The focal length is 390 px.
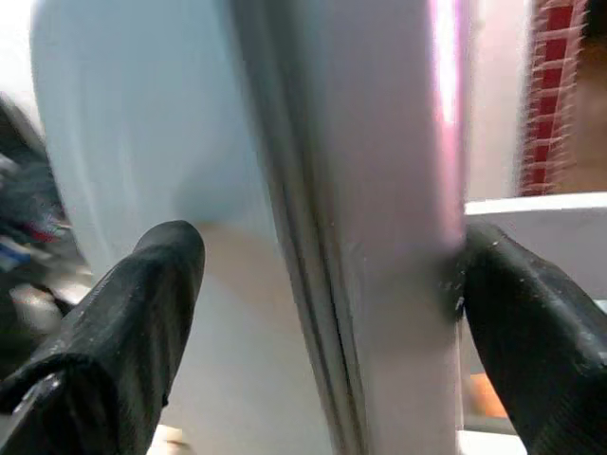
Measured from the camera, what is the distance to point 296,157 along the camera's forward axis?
77 mm

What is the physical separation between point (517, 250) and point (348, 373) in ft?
0.174

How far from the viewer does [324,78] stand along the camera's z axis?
70 mm

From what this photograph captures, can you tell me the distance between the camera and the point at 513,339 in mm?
71

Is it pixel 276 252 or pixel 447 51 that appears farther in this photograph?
pixel 276 252

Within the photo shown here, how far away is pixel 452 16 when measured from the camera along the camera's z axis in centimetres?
6.8

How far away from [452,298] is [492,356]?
0.016m

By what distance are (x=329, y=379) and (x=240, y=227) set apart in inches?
2.00

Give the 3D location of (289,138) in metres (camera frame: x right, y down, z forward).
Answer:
(-0.003, -0.017, 0.076)

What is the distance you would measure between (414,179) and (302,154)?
0.023m

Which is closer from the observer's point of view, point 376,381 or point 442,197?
point 442,197

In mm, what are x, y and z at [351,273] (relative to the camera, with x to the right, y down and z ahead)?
(11, 11, 85)

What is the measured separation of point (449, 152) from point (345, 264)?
31mm

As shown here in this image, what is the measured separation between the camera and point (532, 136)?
2.421 feet

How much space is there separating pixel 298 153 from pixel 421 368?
64 mm

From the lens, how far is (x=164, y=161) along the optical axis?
0.322 feet

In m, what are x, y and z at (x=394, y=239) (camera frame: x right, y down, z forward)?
(0.019, 0.003, 0.081)

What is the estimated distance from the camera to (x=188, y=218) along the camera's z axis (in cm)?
10.1

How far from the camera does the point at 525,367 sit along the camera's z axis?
0.224ft

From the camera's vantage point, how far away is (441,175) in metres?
0.076

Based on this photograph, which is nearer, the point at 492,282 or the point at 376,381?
the point at 492,282
